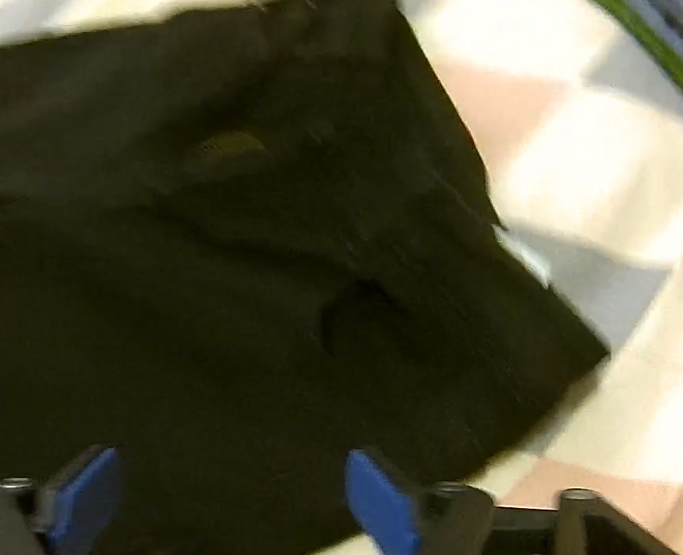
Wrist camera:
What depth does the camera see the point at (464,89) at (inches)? ~14.3 inches
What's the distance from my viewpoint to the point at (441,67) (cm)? ~37.3 centimetres
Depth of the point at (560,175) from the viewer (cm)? ~32.9 centimetres
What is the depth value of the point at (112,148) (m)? ~0.335 metres
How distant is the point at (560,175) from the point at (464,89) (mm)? ~84 millimetres
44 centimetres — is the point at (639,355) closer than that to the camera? Yes
